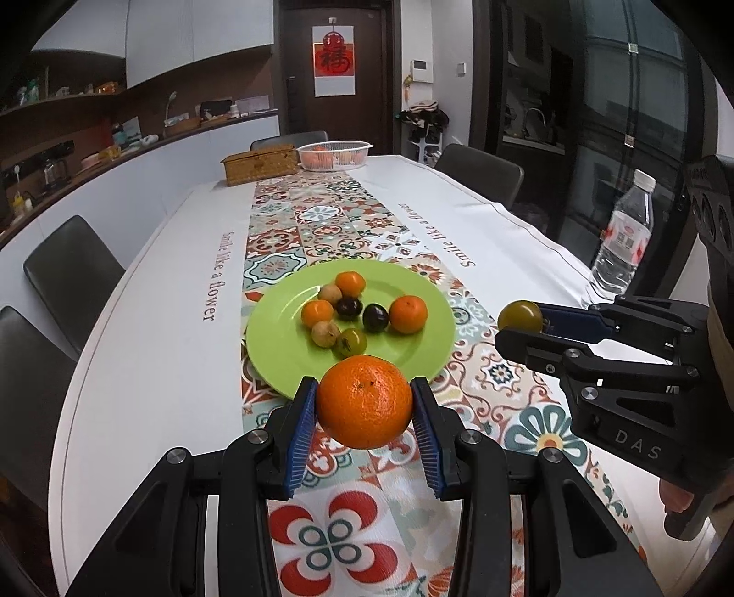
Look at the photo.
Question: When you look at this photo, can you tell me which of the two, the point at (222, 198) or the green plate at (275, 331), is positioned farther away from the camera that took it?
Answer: the point at (222, 198)

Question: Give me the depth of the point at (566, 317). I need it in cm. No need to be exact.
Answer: 13 centimeters

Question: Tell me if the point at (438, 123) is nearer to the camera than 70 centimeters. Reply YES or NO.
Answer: NO

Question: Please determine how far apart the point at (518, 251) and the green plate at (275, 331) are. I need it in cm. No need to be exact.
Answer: 42 centimeters

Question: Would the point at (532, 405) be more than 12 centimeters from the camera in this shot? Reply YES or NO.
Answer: YES

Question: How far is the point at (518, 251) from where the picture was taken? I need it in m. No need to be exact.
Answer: 0.45 meters

